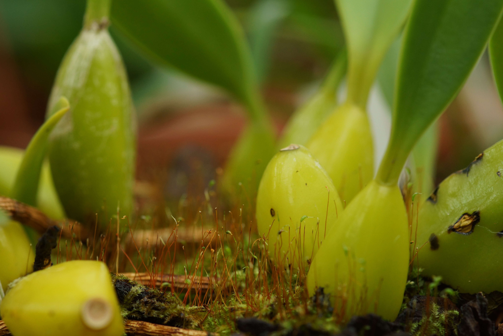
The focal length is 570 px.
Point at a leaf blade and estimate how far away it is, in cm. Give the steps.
Location: (36, 157)
Edge pixels: (19, 201), (61, 97)
Size in the image = sqrt((61 - 19)**2 + (201 - 97)**2) = 112 px
Real size ~ 2.5 cm
Depth = focal length * real size / size in the image = 570 * 2.5 / 112 = 12.7 cm
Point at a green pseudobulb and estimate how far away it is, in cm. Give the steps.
Location: (94, 129)
Edge pixels: (92, 2), (94, 222)
Size in the image = sqrt((94 - 92)**2 + (222 - 2)**2) = 220 px
Real size ~ 5.4 cm
Depth = focal length * real size / size in the image = 570 * 5.4 / 220 = 14.0 cm
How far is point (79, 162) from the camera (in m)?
0.137
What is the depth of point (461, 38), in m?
0.102
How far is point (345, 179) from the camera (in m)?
0.128
